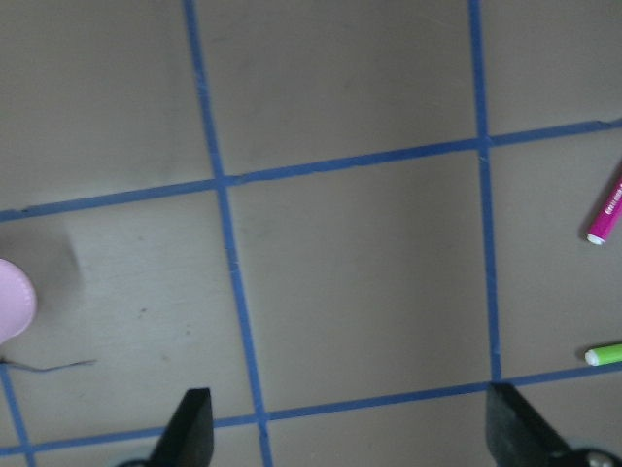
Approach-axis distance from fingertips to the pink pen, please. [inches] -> 10.3
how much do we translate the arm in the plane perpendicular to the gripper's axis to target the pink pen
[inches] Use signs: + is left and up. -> [-10.1, 1.5]
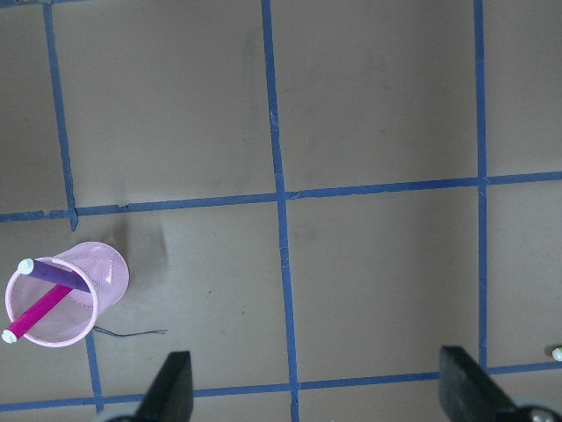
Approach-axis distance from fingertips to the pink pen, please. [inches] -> 9.8
